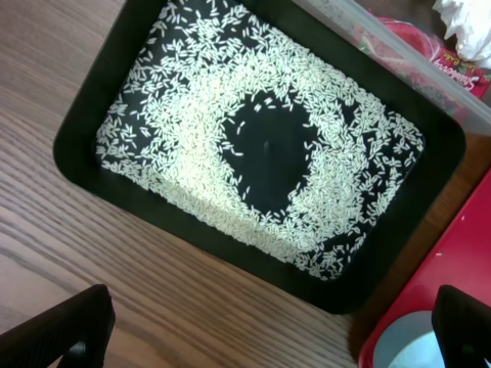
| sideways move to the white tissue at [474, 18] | right: 150 mm |
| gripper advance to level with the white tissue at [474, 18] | 208 mm |
